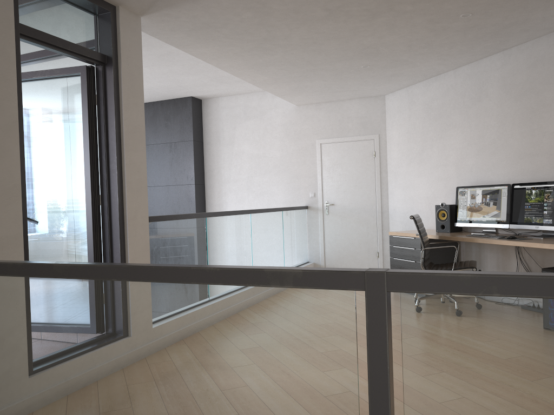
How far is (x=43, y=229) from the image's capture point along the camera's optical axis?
3722mm

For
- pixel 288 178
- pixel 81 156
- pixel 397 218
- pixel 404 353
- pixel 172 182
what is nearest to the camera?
pixel 404 353

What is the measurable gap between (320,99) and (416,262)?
9.69 ft

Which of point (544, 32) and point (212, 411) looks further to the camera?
point (544, 32)

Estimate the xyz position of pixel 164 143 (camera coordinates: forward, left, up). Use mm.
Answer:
(8267, 1934, 1105)

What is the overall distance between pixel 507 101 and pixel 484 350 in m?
4.65

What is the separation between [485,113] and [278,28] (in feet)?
8.62

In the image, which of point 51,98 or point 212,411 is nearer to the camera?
point 212,411

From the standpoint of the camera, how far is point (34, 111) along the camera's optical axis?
146 inches

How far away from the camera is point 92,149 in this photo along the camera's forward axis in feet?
11.8

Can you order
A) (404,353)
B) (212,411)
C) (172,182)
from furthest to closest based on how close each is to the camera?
(172,182) > (212,411) > (404,353)

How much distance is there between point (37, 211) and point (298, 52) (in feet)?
9.47

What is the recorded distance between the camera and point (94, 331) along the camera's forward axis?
5.18 feet

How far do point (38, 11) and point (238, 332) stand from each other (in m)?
2.80

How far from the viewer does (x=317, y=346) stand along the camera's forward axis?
128cm

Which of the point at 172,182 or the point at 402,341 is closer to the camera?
the point at 402,341

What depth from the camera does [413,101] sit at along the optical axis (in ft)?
21.3

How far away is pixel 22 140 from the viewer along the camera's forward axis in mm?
2852

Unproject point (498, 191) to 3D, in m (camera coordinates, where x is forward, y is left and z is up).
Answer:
(5.08, -2.34, 0.17)

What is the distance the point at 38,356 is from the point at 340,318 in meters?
1.12

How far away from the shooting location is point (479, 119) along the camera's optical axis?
17.8ft

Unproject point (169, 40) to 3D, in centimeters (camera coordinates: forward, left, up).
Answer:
(441, 99, 154)

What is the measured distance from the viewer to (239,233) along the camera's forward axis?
5498 mm
